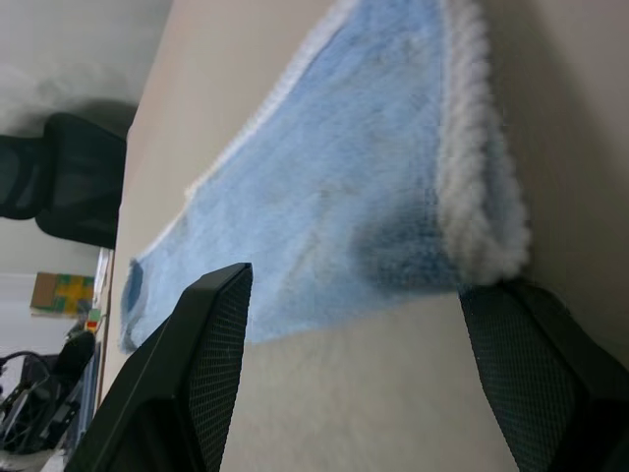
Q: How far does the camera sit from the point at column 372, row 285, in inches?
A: ~4.0 in.
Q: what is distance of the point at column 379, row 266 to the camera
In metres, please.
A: ~0.096 m.
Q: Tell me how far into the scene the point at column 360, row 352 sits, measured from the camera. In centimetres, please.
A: ~12.6 cm.
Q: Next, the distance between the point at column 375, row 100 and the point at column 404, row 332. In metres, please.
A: ~0.068 m.
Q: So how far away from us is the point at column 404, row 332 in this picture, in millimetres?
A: ~107 mm.
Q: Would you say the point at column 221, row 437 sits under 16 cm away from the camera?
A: Yes.
